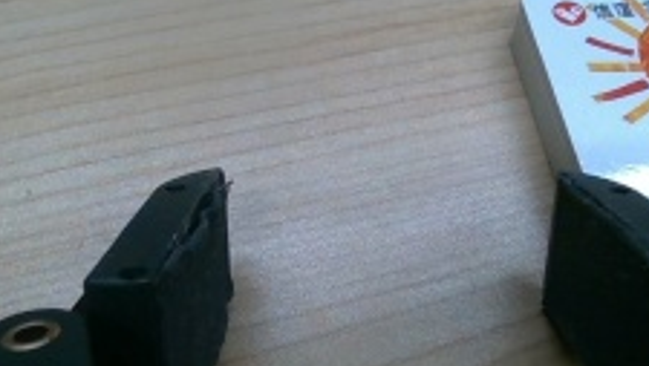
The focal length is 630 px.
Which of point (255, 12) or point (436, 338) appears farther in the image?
point (255, 12)

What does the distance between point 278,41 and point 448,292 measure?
0.067 metres

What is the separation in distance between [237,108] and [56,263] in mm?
46

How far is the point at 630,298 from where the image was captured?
7.4 cm

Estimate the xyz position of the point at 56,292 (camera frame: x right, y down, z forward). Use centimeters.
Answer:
(-4.7, 1.9, 11.1)

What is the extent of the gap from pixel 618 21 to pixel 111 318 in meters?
0.113

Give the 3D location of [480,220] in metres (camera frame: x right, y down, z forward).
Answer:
(0.029, 0.007, 0.117)

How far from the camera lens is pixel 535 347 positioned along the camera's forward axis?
0.105m

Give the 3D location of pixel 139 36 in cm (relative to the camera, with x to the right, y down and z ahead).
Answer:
(-4.1, -3.3, 14.1)

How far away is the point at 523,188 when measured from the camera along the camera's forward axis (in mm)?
120

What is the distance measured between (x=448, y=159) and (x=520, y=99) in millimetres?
22

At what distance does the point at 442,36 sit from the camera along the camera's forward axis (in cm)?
14.0

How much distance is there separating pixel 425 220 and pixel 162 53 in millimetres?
68

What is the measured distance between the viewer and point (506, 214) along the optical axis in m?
0.118

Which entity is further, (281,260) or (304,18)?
(304,18)

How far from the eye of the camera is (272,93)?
0.132m

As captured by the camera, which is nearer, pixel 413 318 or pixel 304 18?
pixel 413 318

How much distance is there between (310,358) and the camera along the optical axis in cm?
10.5

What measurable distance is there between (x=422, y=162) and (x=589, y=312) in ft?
0.160

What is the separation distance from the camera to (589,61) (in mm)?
122

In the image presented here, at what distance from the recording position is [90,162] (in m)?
0.124
